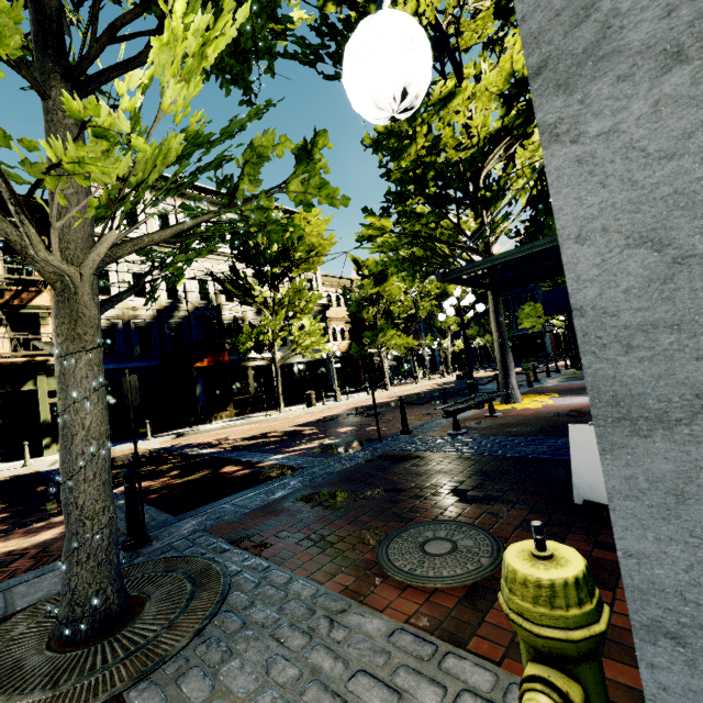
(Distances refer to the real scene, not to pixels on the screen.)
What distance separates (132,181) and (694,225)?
2537 mm

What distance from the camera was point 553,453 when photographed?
5.21m

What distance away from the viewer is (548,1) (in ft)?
2.53

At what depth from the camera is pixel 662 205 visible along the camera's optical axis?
2.17ft

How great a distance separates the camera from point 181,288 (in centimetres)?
2012

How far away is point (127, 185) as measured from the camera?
2016 mm

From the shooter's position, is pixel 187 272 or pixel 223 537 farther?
pixel 187 272

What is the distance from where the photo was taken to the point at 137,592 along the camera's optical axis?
9.87ft

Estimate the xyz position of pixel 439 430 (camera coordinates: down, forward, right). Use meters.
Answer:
(1.86, 8.32, 2.09)

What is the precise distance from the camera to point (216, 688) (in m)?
1.93

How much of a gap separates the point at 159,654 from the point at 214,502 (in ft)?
10.1

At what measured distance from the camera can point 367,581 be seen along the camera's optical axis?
2.75 meters

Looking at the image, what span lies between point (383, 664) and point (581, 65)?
8.58 ft

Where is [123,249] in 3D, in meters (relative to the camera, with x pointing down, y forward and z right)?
(-0.87, 3.00, -1.94)

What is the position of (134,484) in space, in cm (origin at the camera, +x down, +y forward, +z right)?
(155, 407, -251)

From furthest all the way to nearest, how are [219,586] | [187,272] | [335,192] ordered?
[187,272] > [335,192] > [219,586]

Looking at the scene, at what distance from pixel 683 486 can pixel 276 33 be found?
5.77 m

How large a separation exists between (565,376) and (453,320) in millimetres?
16591

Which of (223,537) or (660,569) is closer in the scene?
(660,569)

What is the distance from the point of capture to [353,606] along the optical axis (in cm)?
243

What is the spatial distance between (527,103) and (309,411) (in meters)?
15.6

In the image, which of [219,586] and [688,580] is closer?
[688,580]

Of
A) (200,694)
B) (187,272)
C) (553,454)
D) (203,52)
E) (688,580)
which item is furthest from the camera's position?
(187,272)
